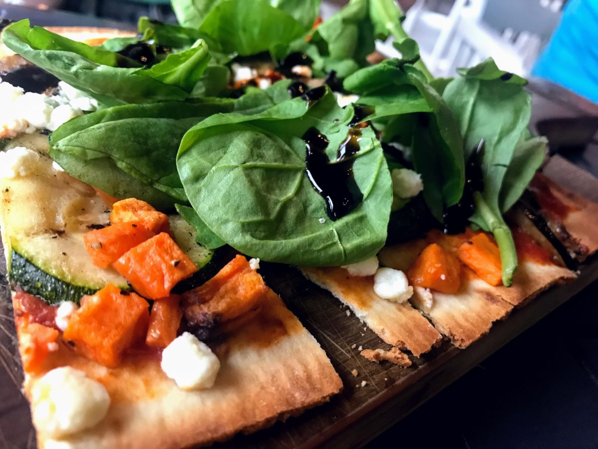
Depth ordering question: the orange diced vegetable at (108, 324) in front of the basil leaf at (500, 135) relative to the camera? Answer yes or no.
yes

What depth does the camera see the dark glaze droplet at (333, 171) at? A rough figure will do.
18 cm

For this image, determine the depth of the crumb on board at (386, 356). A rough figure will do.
16 cm

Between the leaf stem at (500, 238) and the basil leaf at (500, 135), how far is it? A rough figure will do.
4 cm

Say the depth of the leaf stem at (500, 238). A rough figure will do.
19 cm

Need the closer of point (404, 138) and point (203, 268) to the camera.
point (203, 268)

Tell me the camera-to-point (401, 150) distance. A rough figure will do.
21 cm

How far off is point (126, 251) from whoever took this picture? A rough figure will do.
16 cm

